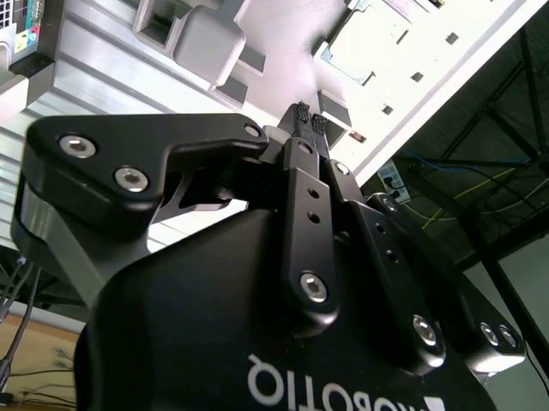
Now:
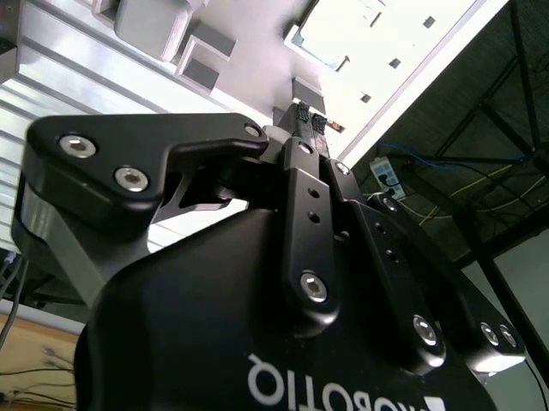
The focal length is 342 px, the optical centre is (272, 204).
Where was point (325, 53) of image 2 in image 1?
[353, 69]
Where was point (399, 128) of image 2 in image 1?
hidden
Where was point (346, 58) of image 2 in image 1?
[372, 73]
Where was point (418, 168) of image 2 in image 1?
[423, 170]
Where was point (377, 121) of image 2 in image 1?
[398, 132]
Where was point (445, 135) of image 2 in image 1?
[450, 138]
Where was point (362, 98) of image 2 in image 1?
[384, 110]
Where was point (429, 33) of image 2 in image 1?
[451, 49]
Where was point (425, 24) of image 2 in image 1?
[447, 40]
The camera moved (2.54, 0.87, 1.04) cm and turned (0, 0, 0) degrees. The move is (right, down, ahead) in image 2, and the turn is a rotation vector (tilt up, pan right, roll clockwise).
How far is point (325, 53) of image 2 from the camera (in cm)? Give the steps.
Match in image 1: (353, 69)
Lens distortion: small
Corrected for the turn = (353, 69) rotated by (0, 0, 0) degrees = (353, 69)
Shift in x = 353 - 325 = 28 px
Pixels from centre = 353 - 272 = 81 px
Depth = (focal length * move right - pixels from centre * move ahead) / shift = (342 * 2.54 - 81 * 1.04) / 28 = (868.68 - 84.24) / 28 = 784.44 / 28 = 28.0 cm
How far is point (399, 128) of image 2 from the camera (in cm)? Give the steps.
Match in image 1: hidden, so can't triangulate
Depth ≈ 124.9 cm
